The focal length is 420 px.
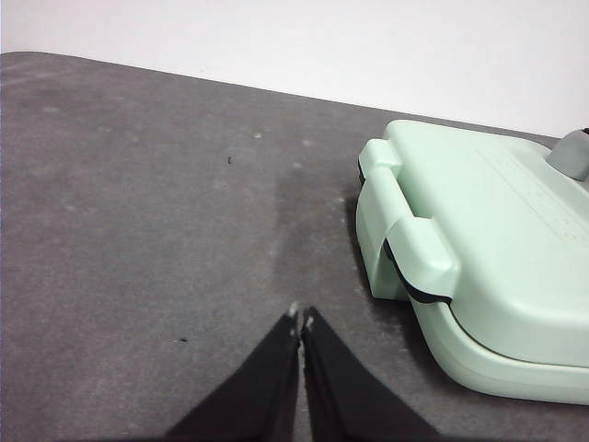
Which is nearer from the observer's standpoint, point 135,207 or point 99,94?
point 135,207

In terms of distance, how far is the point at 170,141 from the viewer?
1.534 ft

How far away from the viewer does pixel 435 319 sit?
0.239 meters

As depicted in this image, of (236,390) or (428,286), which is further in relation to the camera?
(428,286)

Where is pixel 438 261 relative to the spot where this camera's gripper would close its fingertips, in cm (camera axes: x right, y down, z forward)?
(7.4, -0.7, 10.6)

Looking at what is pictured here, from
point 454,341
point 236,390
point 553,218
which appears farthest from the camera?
point 553,218

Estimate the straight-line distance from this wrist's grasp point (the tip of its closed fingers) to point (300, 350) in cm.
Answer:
13.2

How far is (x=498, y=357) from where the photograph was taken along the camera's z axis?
0.214m

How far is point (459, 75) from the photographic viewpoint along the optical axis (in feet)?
2.289

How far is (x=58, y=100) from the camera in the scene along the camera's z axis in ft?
1.657

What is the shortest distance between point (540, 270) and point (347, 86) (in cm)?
54.0

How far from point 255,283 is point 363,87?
0.498m

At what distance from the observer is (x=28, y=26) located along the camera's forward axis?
0.623 meters

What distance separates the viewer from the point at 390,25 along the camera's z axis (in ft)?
2.132

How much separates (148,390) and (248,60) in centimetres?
56.4

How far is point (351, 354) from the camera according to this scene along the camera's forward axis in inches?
3.52

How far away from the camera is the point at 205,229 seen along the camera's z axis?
346 millimetres

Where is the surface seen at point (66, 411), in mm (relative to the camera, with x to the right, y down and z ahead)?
(-115, 93, 206)

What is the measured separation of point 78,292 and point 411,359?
21.8cm

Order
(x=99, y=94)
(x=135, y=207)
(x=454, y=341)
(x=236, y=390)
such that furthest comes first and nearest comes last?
1. (x=99, y=94)
2. (x=135, y=207)
3. (x=454, y=341)
4. (x=236, y=390)

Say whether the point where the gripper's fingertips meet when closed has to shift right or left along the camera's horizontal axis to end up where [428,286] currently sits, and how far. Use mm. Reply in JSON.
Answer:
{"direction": "right", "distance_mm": 70}

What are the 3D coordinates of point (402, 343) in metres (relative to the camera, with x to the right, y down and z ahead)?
(0.068, 0.082, 0.281)

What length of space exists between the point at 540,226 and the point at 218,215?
24.5 centimetres

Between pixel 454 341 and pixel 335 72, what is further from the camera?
pixel 335 72

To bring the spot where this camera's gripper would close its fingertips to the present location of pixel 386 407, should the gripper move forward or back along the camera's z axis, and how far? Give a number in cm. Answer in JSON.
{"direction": "back", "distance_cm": 5.0}

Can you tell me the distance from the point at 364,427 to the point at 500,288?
16.5 cm

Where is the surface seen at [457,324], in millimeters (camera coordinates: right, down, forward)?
(84, 55, 225)
